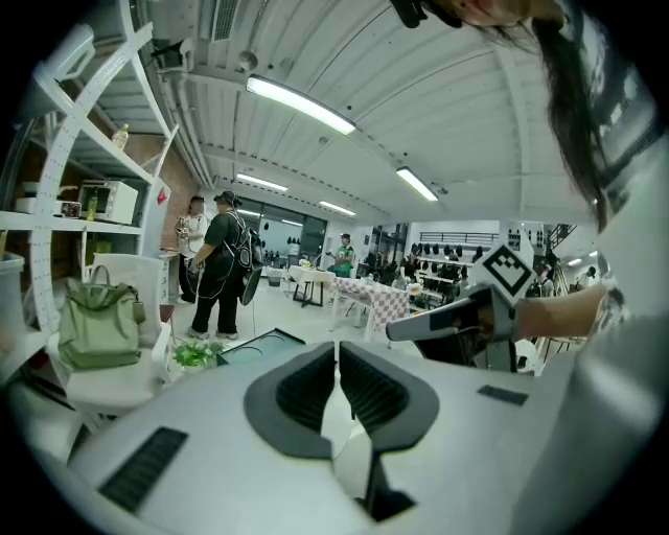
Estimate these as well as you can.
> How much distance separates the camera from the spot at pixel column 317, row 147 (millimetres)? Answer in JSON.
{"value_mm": 2326}
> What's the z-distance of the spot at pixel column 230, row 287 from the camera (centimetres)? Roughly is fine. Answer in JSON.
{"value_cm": 136}
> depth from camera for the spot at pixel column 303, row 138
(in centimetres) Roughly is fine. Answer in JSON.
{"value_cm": 210}
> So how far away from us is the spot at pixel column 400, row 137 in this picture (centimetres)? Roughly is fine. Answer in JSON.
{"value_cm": 174}
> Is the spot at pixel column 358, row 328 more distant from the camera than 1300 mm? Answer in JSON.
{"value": true}
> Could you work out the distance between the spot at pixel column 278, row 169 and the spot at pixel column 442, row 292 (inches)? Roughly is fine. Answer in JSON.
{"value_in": 174}
